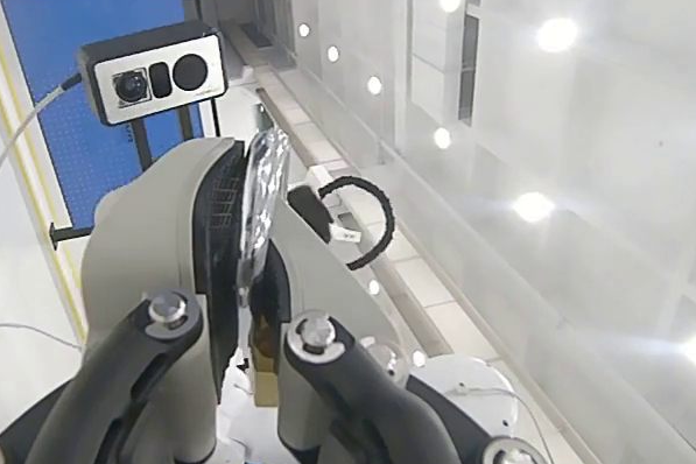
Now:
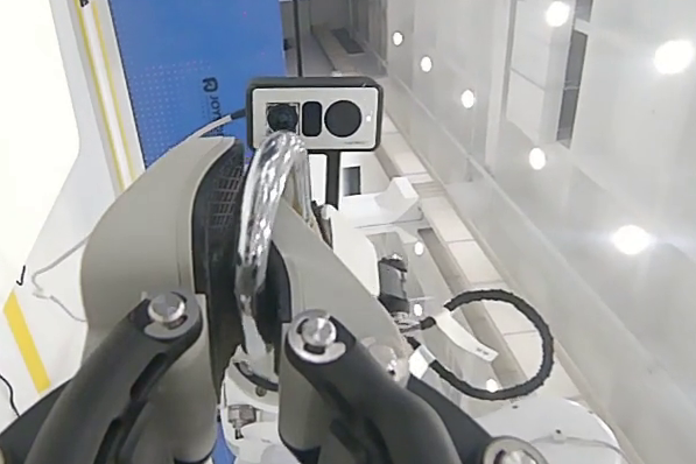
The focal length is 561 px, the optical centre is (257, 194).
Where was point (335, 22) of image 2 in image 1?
[242, 17]
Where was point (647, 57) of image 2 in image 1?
[532, 36]
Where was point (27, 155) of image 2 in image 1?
out of view
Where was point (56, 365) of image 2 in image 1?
out of view
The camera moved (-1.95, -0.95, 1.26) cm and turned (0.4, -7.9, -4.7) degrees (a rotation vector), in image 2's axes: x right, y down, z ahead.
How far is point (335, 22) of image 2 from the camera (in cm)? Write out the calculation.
In image 1: (242, 17)
Lens distortion: small
Without the rotation = (242, 17) rotated by (-0.4, 7.9, 4.7) degrees = (334, 23)
Disparity in x = 334 - 335 = -1 px, too small to triangulate
Depth by eye ≈ 866.4 cm
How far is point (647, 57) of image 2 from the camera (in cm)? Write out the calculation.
In image 1: (532, 36)
Lens distortion: too large to triangulate
Depth by eye ≈ 474.7 cm
